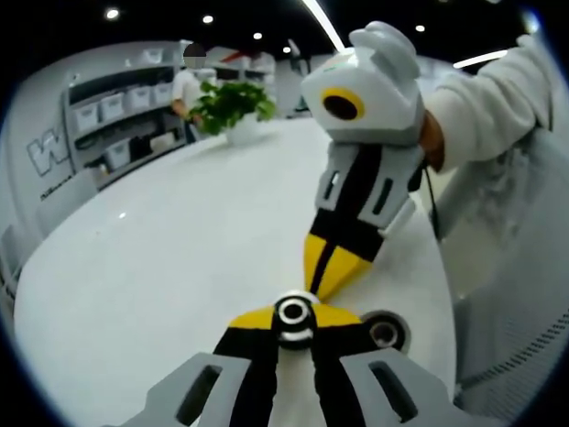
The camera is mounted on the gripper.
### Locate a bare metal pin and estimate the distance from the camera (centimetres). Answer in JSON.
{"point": null, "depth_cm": null}

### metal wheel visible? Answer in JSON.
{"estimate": true}

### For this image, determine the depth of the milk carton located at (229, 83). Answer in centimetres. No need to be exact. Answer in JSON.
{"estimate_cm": null}

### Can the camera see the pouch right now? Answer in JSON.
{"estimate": false}

